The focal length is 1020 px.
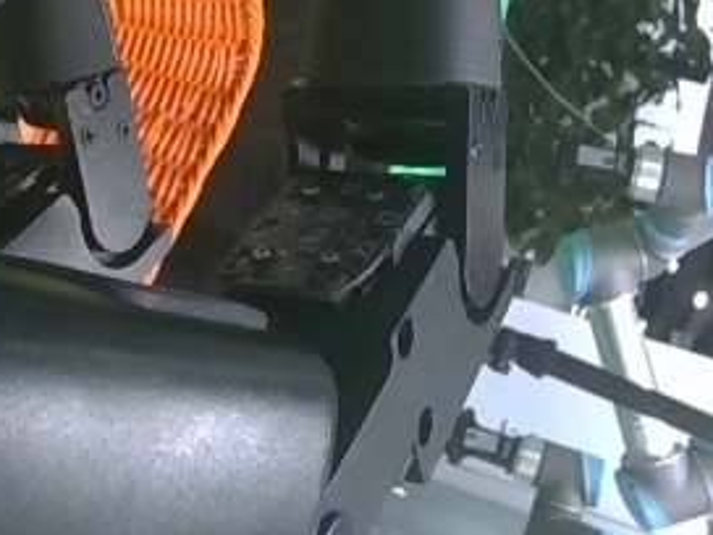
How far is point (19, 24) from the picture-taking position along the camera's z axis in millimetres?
165

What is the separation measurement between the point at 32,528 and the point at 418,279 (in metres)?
0.07

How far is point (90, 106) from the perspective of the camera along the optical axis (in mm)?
176

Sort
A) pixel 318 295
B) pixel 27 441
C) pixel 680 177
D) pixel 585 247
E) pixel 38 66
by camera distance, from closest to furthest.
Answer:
1. pixel 27 441
2. pixel 318 295
3. pixel 38 66
4. pixel 680 177
5. pixel 585 247

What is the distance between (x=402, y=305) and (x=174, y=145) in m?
0.37

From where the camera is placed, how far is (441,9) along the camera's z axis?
15.5 cm

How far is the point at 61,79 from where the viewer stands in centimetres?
17.1

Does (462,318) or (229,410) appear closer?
(229,410)

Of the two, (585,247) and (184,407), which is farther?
(585,247)

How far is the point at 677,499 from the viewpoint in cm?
168.0

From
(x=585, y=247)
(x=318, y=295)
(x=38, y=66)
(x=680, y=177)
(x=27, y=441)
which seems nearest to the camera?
(x=27, y=441)

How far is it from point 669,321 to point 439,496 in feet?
14.42

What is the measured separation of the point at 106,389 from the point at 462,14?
0.10 m

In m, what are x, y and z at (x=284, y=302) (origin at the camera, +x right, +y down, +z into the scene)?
(-0.010, 0.004, 0.139)

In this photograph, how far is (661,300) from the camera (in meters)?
5.72

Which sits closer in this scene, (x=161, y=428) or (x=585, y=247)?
(x=161, y=428)

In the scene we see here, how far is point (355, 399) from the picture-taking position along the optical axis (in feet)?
0.42

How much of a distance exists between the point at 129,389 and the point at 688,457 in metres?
1.73

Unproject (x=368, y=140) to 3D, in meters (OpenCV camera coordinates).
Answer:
(0.002, -0.021, 0.165)

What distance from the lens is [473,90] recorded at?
154mm

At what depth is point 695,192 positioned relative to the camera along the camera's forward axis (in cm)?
127.4

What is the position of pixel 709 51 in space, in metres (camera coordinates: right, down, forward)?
(1.634, -1.001, 4.622)

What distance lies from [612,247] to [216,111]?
121.8 cm
